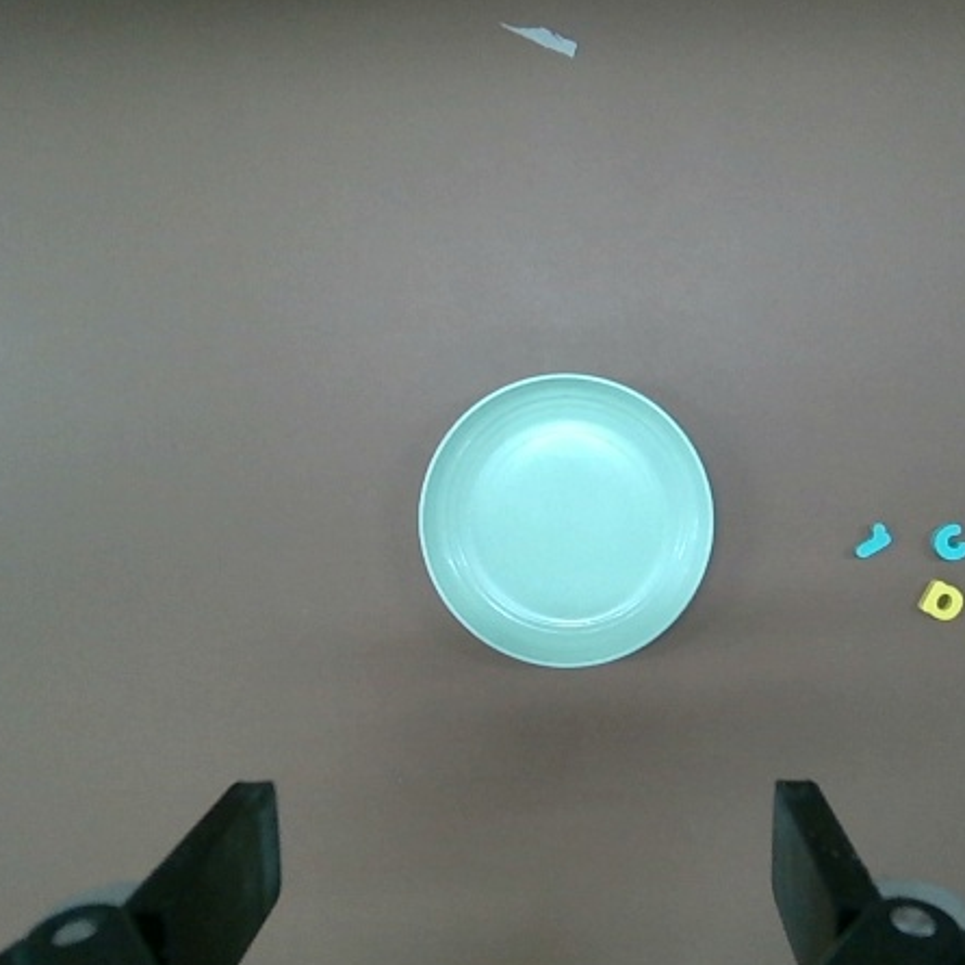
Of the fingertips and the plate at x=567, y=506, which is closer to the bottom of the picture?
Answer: The fingertips.
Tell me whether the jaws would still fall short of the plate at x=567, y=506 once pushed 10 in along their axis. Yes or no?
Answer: Yes.
